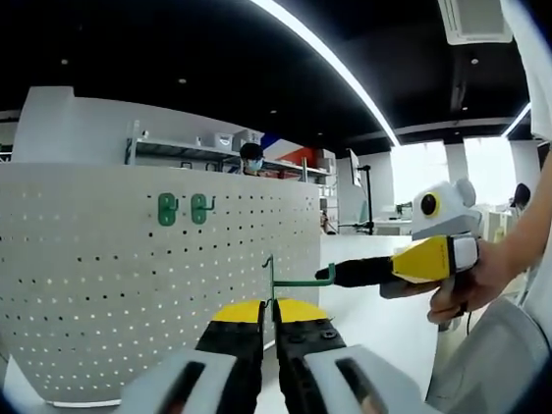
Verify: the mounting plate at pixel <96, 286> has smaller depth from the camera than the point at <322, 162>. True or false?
true

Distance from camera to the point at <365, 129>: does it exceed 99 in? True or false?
true

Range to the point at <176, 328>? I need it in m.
0.247 m

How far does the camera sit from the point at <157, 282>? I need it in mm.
236 mm

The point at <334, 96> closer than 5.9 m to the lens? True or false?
true

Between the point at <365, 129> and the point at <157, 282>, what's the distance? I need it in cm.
502.6 cm

